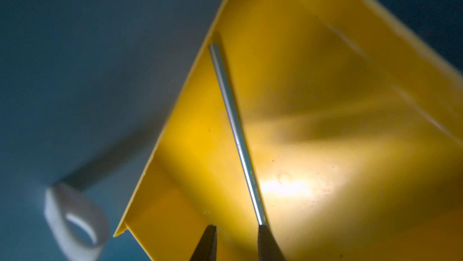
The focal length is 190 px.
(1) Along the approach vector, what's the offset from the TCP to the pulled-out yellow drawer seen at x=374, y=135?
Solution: 3 cm
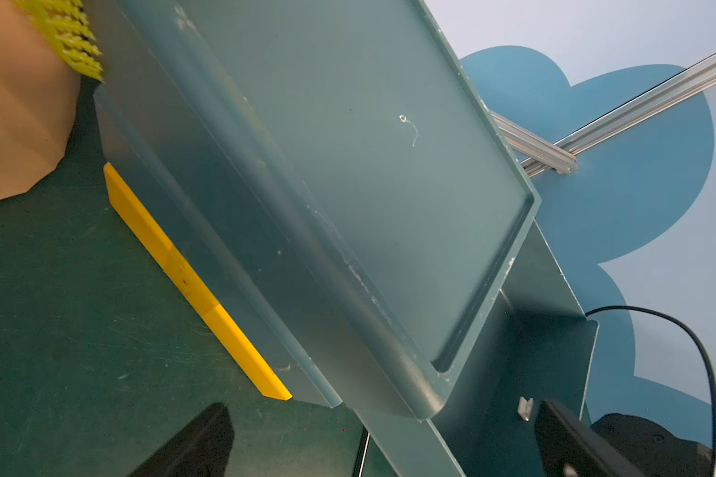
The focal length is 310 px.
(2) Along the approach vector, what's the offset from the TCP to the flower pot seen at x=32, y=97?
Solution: 11 cm
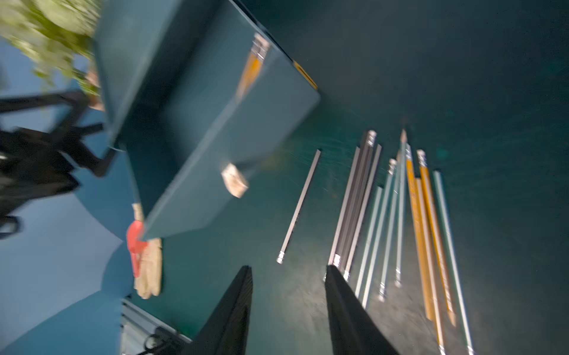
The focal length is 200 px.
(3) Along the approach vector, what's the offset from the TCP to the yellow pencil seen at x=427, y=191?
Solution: 14 cm
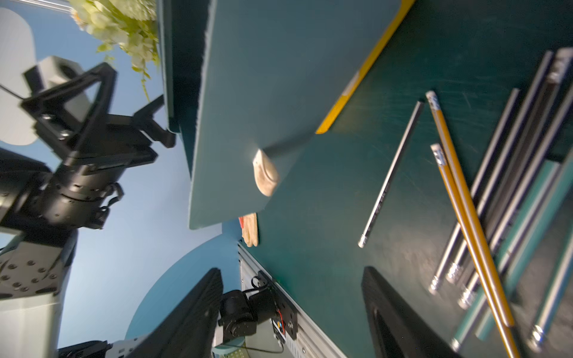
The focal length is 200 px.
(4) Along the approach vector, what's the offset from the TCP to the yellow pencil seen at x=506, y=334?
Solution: 3 cm
